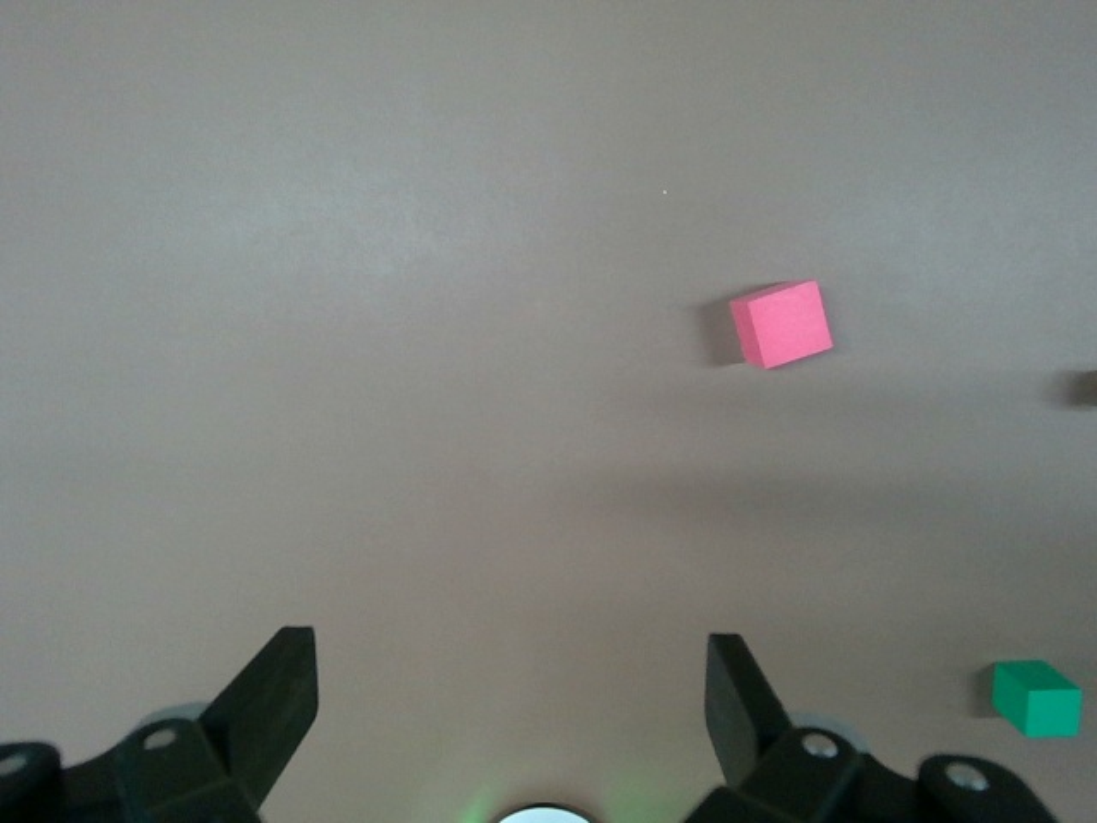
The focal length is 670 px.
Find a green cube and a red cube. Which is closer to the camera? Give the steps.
Green cube: at (1036, 696), depth ≈ 62.3 cm
Red cube: at (782, 323), depth ≈ 55.0 cm
Depths: 55.0 < 62.3
Answer: red cube
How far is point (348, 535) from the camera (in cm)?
65.4
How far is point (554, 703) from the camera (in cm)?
68.3
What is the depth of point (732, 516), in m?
0.644
